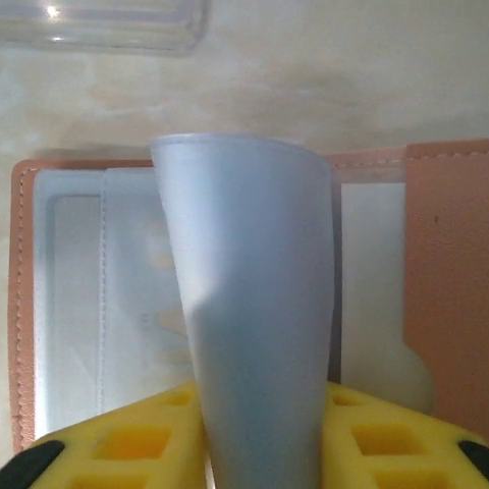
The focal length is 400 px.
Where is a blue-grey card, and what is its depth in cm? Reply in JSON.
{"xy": [250, 305], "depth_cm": 6.9}
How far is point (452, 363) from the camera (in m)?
0.091
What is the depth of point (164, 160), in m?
0.074
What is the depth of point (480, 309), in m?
0.089
